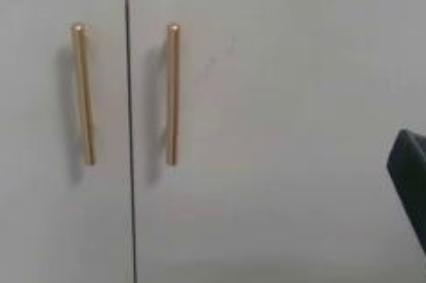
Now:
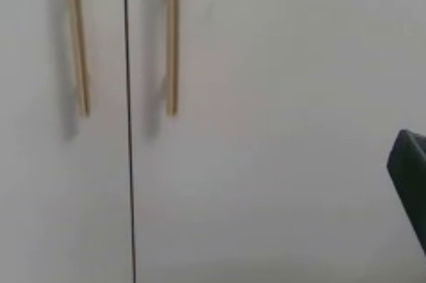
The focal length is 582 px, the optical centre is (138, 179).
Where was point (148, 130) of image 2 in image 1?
[149, 175]
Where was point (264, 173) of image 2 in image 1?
[259, 214]
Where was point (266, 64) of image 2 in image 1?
[260, 118]
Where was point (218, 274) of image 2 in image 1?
out of view
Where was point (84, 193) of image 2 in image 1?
[89, 231]
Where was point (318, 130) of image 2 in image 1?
[309, 176]
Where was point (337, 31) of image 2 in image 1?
[327, 88]
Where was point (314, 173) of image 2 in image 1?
[306, 214]
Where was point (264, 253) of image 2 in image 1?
out of view
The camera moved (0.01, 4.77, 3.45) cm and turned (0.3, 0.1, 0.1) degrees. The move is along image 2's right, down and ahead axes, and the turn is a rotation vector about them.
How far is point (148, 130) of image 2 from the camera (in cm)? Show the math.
Match in image 1: (149, 175)
Lens distortion: small
With the camera's turn undone = (149, 175) rotated by (-0.3, -0.1, -0.1) degrees = (148, 178)
Parallax in y = 178 − 130 = 48 px
Pixels from centre = 178 − 179 = -1 px
Depth = (focal length × move down − pixels from centre × move ahead) ÷ parallax = (582 × 4.77 − (-1) × 3.45) ÷ 48 = (2776.14 − (-3.45)) ÷ 48 = 2779.59 ÷ 48 = 57.9 cm
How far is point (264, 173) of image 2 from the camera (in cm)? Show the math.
Match in image 1: (259, 214)
Lens distortion: small
With the camera's turn undone = (259, 214) rotated by (-0.3, -0.1, -0.1) degrees = (258, 217)
Parallax in y = 217 − 173 = 44 px
Pixels from centre = 217 − 179 = 38 px
Depth = (focal length × move down − pixels from centre × move ahead) ÷ parallax = (582 × 4.77 − 38 × 3.45) ÷ 44 = (2776.14 − 131.1) ÷ 44 = 2645.04 ÷ 44 = 60.1 cm
